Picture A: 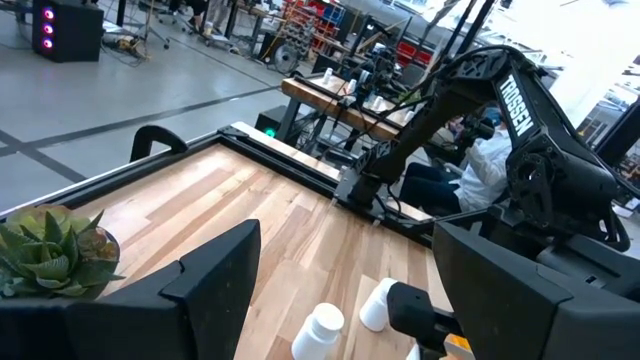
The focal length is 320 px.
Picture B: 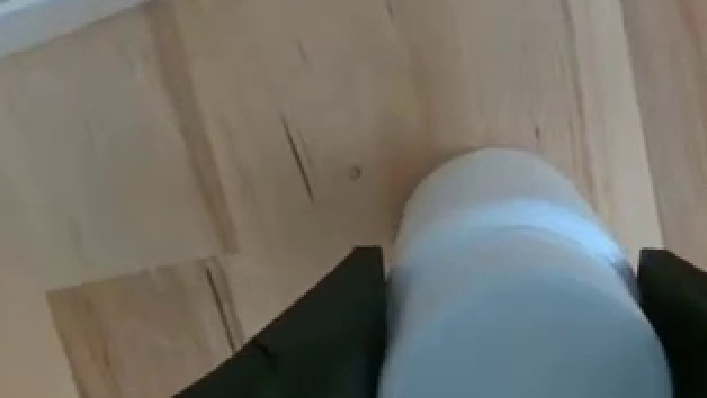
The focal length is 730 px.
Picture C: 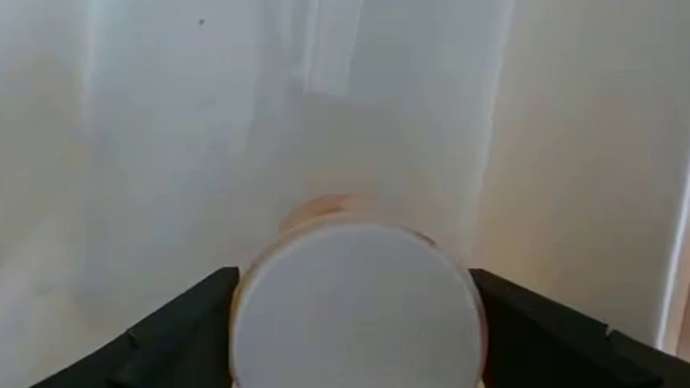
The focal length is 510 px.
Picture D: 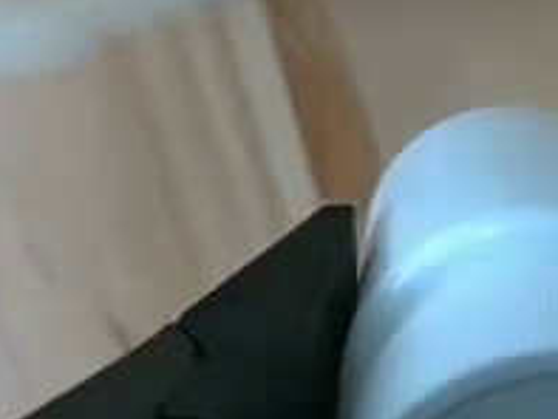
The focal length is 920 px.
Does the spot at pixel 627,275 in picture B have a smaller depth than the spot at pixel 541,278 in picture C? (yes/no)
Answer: Yes
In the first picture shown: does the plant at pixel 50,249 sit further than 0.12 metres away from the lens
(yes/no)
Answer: Yes
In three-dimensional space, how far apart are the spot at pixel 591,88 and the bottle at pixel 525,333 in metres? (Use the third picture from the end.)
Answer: 0.08 metres
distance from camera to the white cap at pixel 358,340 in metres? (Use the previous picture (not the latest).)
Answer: 0.08 metres
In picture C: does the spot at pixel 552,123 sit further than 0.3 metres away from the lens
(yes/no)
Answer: No
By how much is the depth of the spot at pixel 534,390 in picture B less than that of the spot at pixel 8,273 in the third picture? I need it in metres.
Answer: 0.07 metres
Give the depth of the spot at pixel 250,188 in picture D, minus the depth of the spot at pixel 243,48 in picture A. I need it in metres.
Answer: -4.99 metres
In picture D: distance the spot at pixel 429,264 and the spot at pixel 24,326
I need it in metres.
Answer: 0.16 metres
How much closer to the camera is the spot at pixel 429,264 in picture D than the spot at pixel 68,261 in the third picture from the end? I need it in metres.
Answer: 0.08 metres
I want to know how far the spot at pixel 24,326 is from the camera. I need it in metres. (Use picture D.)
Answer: 0.23 metres
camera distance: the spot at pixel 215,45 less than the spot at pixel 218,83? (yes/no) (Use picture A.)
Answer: No
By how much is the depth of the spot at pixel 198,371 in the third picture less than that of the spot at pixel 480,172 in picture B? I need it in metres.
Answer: 0.05 metres
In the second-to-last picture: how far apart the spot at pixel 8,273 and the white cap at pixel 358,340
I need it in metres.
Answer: 0.13 metres
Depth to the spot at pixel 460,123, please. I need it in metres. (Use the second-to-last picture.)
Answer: 0.16 metres
